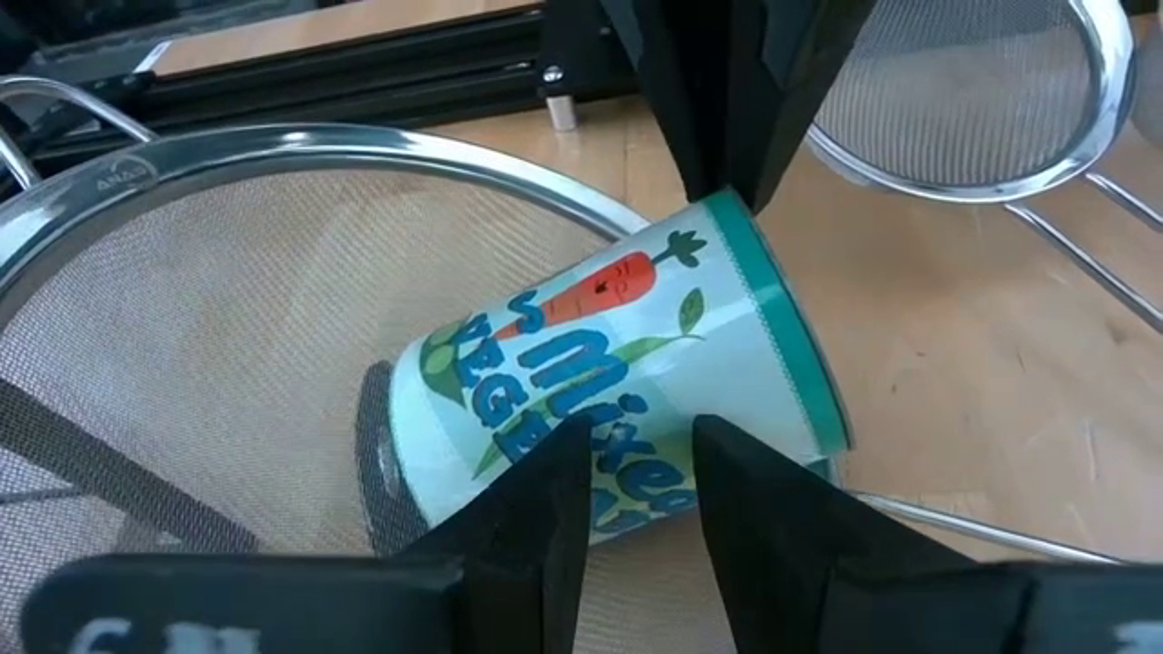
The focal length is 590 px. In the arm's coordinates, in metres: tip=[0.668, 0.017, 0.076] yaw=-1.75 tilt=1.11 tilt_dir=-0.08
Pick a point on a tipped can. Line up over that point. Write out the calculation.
Tipped can: pixel (618, 366)
Spot straight below the gripper: (642, 441)
Offset right in the image ~ -0.002 m
Offset up in the image ~ 0.010 m
Image right, in the arm's axes = (cos(yaw), sin(yaw)) = (cos(-1.75), sin(-1.75)) = (-0.178, -0.984)
Image up, in the arm's axes = (-sin(yaw), cos(yaw)) = (0.984, -0.178)
Move = offset right * image right + offset up * image up = -0.002 * (-0.178, -0.984) + 0.010 * (0.984, -0.178) = (0.010, 0.000) m
New position = tip + move = (0.668, 0.017) + (0.010, 0.000) = (0.678, 0.017) m
Length of the move = sqrt(0.010**2 + 0.000**2) = 0.010 m
Lined up before moving (within 0.02 m)? 0.010 < 0.02, so yes
